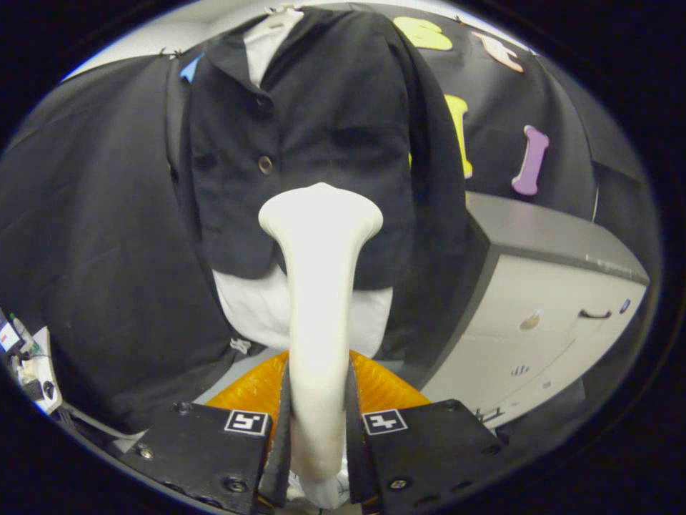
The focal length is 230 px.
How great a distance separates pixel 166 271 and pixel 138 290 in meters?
0.168

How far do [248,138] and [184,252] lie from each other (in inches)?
32.38

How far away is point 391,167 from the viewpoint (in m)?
0.245

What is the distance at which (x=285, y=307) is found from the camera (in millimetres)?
333

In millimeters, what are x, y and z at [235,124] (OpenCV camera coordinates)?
(-156, -234, 262)

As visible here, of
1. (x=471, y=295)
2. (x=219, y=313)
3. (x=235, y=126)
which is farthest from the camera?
(x=219, y=313)

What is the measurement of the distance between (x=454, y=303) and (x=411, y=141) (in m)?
0.257

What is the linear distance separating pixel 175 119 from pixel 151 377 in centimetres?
142.4

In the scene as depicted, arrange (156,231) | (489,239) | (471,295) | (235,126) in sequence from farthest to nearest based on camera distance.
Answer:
(156,231) > (235,126) > (471,295) > (489,239)

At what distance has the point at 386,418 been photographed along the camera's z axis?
0.062 meters

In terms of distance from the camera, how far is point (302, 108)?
0.779 feet

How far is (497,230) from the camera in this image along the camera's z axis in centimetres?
23.0

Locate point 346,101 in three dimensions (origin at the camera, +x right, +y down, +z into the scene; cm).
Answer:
(1.1, -21.9, 21.9)

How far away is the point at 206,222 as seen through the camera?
13.08 inches

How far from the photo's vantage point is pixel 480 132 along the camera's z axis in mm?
520

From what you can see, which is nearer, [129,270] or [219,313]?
[129,270]

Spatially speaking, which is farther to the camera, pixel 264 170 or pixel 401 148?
pixel 264 170

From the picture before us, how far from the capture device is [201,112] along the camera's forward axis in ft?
0.858

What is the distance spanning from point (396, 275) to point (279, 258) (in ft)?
0.525

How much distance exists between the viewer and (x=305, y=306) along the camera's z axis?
0.422 ft

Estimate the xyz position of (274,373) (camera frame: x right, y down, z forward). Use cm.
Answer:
(-3.5, 7.2, 10.5)

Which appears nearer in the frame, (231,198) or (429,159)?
(429,159)

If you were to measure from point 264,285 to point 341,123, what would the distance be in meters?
0.277
